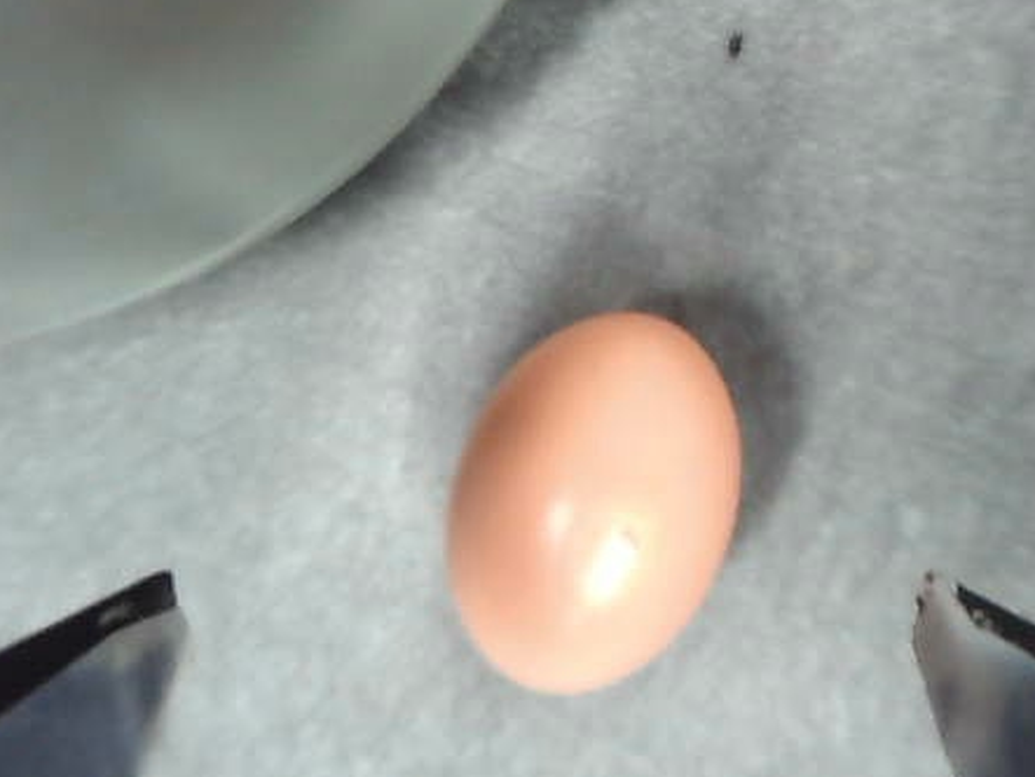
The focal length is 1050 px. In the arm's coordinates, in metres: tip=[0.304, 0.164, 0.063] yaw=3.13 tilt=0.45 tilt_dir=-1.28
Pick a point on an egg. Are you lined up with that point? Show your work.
Egg: pixel (595, 492)
Where the gripper would land: (570, 584)
Error right in the image ≈ 0.004 m
Error up in the image ≈ 0.013 m
Image right, in the arm's axes = (cos(yaw), sin(yaw)) = (cos(3.13), sin(3.13)) = (-1.000, 0.012)
Image up, in the arm's axes = (-sin(yaw), cos(yaw)) = (-0.012, -1.000)
Move = error right * image right + error up * image up = 0.004 * (-1.000, 0.012) + 0.013 * (-0.012, -1.000) = (-0.004, -0.013) m
Target = tip + move = (0.304, 0.164) + (-0.004, -0.013) = (0.300, 0.151) m
Length of the move = sqrt((-0.004)^2 + (-0.013)^2) = 0.014 m
Lined up (within 0.02 m)? 0.014 < 0.02, so yes
